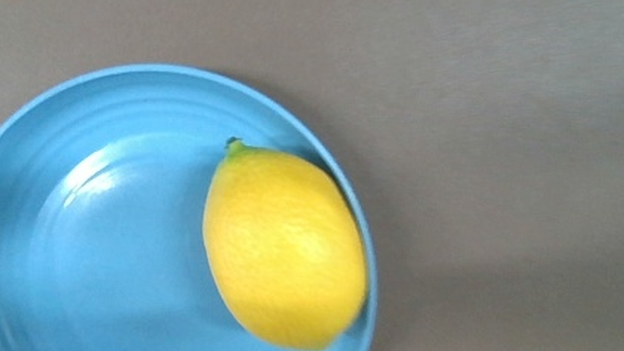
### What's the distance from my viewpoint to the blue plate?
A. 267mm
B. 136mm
A

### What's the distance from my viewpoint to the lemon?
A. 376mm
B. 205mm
B

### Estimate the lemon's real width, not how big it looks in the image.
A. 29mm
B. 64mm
B

